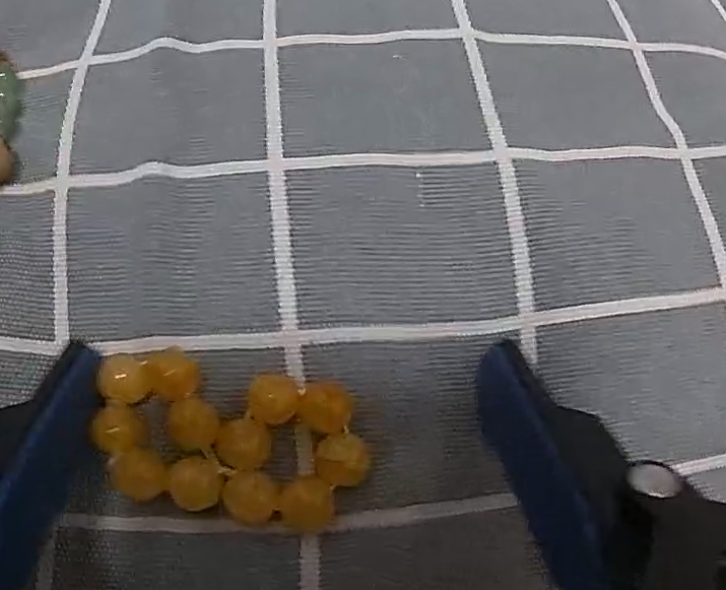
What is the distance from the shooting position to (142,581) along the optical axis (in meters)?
0.10

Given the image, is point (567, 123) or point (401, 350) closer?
point (401, 350)

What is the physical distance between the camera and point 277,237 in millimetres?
124

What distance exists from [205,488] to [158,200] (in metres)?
0.06

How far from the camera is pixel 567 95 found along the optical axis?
14.3 cm

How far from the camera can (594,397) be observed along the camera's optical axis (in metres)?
0.12

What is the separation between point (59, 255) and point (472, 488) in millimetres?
94

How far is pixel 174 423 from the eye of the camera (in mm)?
108

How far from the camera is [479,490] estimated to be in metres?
0.11

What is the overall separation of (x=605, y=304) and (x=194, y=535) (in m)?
0.09

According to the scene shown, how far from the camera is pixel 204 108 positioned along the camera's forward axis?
135 mm

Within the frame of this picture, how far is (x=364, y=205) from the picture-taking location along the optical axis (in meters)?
0.13

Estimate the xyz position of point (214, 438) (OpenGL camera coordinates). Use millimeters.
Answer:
(-26, -26, -109)

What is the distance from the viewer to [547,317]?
0.12 metres

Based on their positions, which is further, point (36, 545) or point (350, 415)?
point (350, 415)

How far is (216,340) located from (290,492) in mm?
32

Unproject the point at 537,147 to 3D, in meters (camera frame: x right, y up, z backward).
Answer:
(0.040, 0.032, -0.137)

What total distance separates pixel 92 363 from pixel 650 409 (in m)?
0.11

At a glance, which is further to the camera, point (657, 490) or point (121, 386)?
point (121, 386)

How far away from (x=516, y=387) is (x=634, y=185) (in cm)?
6.4

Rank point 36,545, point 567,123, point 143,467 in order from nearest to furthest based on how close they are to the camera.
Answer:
point 36,545 → point 143,467 → point 567,123

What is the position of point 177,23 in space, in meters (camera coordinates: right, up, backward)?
(-0.047, 0.069, -0.144)

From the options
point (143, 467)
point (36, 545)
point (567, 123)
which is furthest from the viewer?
point (567, 123)
